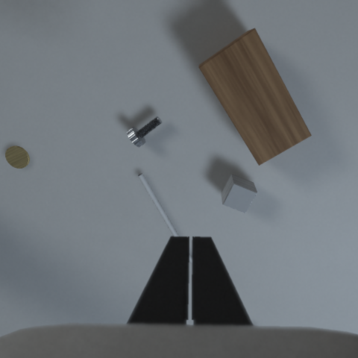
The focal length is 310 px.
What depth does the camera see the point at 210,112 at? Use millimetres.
218 mm

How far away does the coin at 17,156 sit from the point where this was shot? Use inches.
9.4 in

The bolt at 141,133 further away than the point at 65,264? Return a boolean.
False

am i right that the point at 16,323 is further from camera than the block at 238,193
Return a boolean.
True

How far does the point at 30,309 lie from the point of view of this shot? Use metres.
0.305 m

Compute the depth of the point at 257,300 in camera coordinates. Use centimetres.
28.2 cm

